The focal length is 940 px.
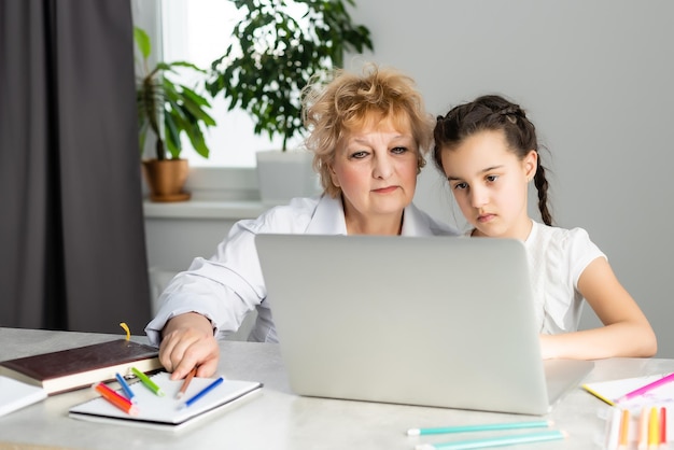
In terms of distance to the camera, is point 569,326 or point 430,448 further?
point 569,326

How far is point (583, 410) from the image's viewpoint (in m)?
1.17

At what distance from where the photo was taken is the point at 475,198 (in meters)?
1.73

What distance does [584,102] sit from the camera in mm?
2740

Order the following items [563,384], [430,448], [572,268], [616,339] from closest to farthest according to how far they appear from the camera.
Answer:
[430,448]
[563,384]
[616,339]
[572,268]

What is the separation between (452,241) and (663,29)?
6.06ft

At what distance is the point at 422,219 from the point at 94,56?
1.53 m

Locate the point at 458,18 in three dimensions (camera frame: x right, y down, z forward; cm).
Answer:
(37, -62, 284)

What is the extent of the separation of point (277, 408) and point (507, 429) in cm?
30

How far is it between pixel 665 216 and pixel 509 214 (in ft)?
3.70

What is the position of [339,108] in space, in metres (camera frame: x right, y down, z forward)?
(0.01, -0.24, 1.90)

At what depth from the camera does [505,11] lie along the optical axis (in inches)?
110

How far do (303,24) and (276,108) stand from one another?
0.34 meters

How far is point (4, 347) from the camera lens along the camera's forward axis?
5.27 ft

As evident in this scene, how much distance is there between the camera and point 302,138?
3205mm

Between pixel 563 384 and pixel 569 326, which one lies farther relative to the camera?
pixel 569 326

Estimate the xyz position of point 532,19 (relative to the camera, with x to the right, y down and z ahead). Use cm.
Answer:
(58, -60, 277)

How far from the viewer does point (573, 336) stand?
4.62ft

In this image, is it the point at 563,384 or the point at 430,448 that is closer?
the point at 430,448

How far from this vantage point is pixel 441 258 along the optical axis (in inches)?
42.4

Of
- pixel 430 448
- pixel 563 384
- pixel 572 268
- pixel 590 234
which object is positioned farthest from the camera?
pixel 590 234

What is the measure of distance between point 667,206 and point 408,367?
175 centimetres

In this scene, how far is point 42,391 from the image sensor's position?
1.28m
